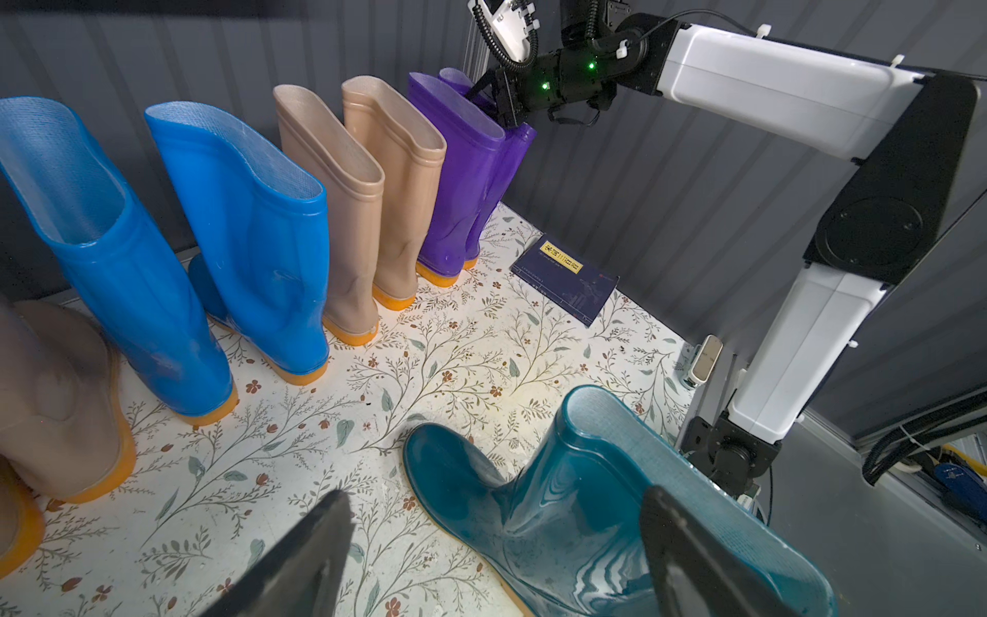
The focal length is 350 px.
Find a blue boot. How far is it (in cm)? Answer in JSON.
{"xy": [251, 198], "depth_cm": 28.1}
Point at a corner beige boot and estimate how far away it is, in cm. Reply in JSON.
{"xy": [320, 146], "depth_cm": 31.0}
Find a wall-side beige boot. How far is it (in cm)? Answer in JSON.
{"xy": [87, 468], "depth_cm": 30.0}
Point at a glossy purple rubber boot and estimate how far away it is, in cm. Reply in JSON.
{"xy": [474, 135], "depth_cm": 41.6}
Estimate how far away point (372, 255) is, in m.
0.37
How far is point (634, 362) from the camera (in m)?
0.62
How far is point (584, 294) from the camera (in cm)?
67.5
